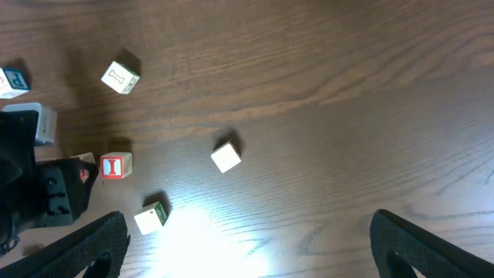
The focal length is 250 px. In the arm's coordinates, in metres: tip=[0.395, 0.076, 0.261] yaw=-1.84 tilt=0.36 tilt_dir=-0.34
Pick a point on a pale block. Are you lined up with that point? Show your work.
Pale block: at (225, 157)
Where the gripper would land: (240, 148)
Error right in the image ≈ -0.020 m
Error up in the image ≈ -0.008 m
Image right, in the arm's axes = (cos(yaw), sin(yaw)) = (cos(-1.84), sin(-1.84)) = (-0.266, -0.964)
Image up, in the arm's axes = (-sin(yaw), cos(yaw)) = (0.964, -0.266)
Move = error right × image right + error up × image up = -0.020 × (-0.266, -0.964) + (-0.008) × (0.964, -0.266) = (-0.002, 0.021) m
New position = tip + move = (0.395, 0.076) + (-0.002, 0.021) = (0.393, 0.097) m
Length of the move = √((-0.002)² + 0.021²) = 0.021 m
Lined up (within 0.02 m)? 0.021 ≥ 0.02, so no
